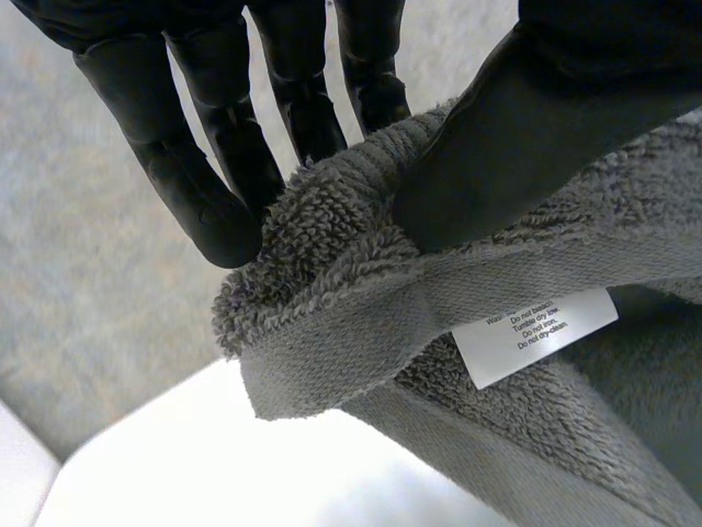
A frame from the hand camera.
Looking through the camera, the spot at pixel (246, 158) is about 6in away.
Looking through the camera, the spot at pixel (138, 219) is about 22in away.
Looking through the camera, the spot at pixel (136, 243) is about 23in away.
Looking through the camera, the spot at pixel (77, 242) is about 22in away.
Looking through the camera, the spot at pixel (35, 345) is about 22in away.
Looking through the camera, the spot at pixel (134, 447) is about 20in away.
